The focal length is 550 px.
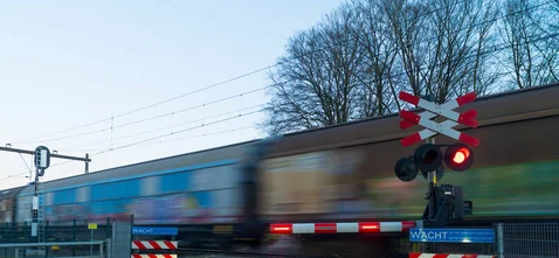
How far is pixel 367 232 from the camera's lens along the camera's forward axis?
40.5 ft

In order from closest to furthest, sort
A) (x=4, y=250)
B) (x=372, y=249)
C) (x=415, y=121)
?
(x=415, y=121)
(x=372, y=249)
(x=4, y=250)

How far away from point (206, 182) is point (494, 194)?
9.42 metres

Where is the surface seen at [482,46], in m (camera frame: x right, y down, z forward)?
(10.17, -4.16, 27.55)

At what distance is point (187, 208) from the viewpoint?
1766 centimetres

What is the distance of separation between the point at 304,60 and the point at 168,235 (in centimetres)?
1794

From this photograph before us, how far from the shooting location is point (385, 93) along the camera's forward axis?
3029 cm

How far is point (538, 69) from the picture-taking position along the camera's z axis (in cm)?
2510

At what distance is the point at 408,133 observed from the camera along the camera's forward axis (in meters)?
12.0

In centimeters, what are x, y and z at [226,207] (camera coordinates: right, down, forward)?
(-157, 232, 1631)

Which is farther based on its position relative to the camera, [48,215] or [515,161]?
[48,215]

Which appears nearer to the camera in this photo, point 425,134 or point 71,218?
point 425,134

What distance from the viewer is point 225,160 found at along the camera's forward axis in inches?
665

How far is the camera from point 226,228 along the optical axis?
1632 centimetres

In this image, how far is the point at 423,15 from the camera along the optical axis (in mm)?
28714

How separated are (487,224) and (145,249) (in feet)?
28.8

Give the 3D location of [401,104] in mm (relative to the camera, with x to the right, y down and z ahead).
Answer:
(6531, -1312, 29402)

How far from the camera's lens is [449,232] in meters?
6.79

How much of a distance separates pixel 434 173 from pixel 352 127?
615cm

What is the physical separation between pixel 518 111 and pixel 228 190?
346 inches

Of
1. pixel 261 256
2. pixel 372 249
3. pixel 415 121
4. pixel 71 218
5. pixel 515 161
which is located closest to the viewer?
pixel 415 121

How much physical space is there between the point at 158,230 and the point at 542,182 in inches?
405
